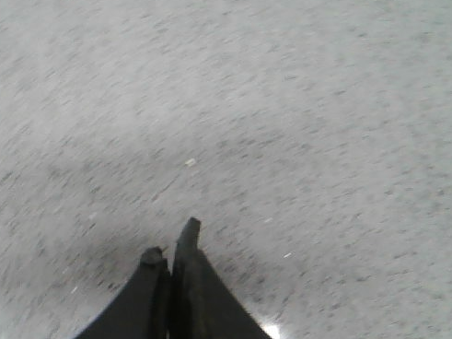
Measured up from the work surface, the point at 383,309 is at 0in.
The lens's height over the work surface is 11in.
